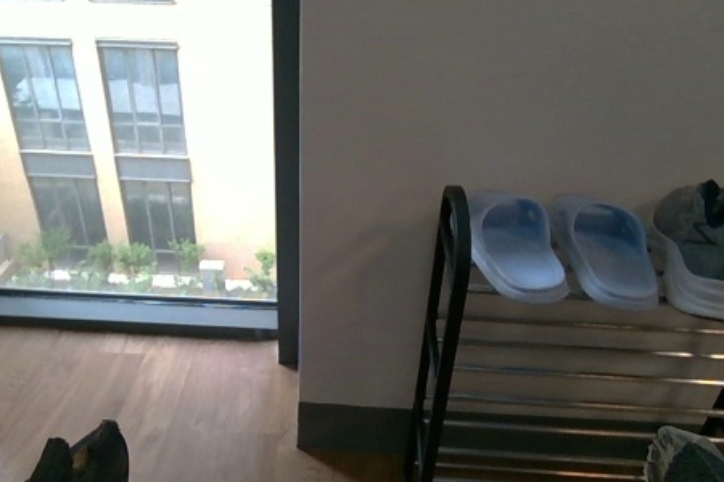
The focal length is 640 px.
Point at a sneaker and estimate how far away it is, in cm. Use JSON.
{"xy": [708, 232], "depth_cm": 65.4}
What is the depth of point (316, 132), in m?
0.782
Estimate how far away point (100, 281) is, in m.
1.503
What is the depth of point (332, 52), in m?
0.717
